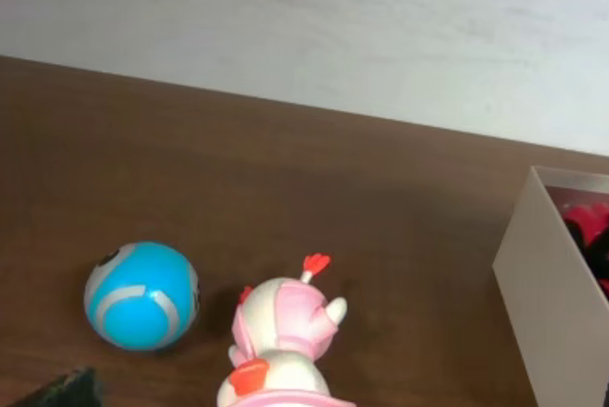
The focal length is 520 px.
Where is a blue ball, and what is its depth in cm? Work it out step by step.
Pixel: (143, 282)
Endpoints: (84, 296), (196, 296)
Span in the image = 196 - 84 = 112 px
True span: about 5.6 cm
Depth = focal length * true span / span in the image = 520 * 5.6 / 112 = 26.0 cm
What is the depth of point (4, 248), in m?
0.347
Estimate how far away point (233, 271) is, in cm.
36.5
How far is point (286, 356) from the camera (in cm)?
24.9
